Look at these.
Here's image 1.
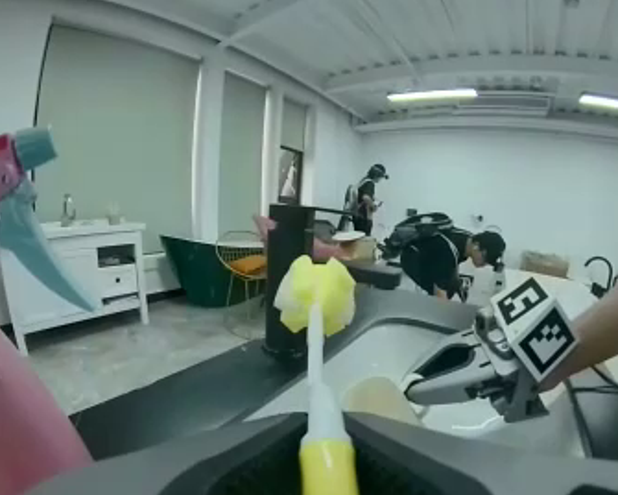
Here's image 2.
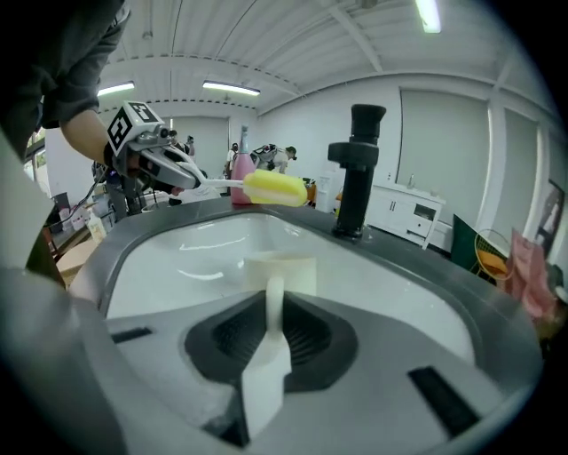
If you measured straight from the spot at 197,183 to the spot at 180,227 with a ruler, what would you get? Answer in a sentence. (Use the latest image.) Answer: I'd say 11 centimeters.
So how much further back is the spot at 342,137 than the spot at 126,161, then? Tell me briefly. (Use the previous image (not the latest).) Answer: Estimated 248 centimeters.
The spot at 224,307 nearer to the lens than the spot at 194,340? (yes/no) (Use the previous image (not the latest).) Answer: no
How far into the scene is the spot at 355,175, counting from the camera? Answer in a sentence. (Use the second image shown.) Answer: That's 16 centimeters.
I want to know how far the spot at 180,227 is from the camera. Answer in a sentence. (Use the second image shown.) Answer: The depth is 25 centimeters.
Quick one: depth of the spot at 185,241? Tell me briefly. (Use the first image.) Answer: Around 217 centimeters.
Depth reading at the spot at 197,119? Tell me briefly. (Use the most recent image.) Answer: 297 centimeters or so.
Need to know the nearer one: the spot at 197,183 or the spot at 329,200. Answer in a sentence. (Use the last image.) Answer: The spot at 197,183 sits closer.
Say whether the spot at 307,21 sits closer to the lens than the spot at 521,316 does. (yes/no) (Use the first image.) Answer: no
